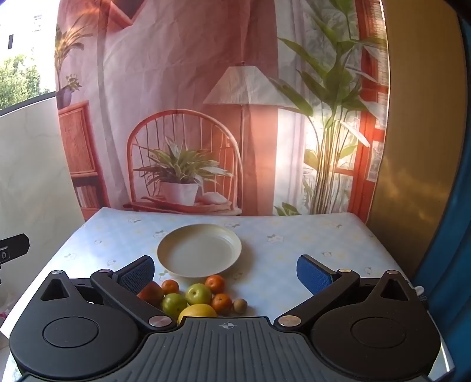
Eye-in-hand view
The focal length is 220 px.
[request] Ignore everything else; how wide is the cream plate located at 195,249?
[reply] 0.193 meters
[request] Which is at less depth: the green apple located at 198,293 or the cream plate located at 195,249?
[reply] the green apple
